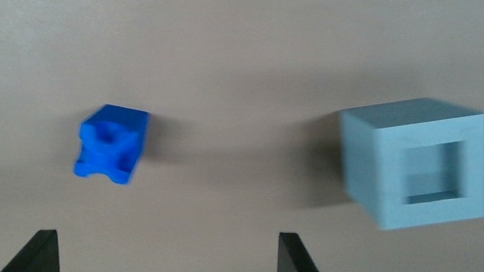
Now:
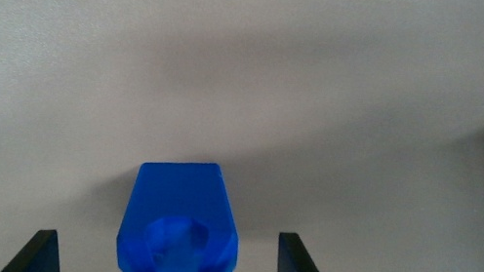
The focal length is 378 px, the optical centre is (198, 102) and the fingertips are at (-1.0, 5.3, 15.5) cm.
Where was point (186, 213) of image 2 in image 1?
[120, 123]
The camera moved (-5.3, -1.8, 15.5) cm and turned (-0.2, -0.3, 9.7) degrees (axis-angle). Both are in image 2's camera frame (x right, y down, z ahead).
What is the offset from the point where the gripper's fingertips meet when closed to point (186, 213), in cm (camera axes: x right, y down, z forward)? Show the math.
Same point in image 1: (120, 123)
Lens distortion: small
With the camera's turn undone = (120, 123) rotated by (0.2, 0.3, -9.7) degrees = (127, 134)
Disparity in y = 134 - 213 = -79 px
Pixels from centre = 134 - 102 = 32 px
Depth = (focal length * move down - pixels from centre * move ahead) / disparity = (378 * (-1.8) - 32 * 15.5) / (-79) = (-680.4 - 496) / (-79) = -1176.4 / (-79) = 14.9 cm
Right of the camera = (x - centre x) * depth / focal length = (186 - 198) * 14.9 / 378 = -0.5 cm
Down from the camera = (y - centre y) * depth / focal length = (213 - 102) * 14.9 / 378 = 4.4 cm
From the fingertips = (right, down, depth) - fingertips = (-0.5, 4.4, 14.9) - (-1.0, 5.3, 15.5) = (0.5, -0.9, -0.6) cm
Between the fingers? yes
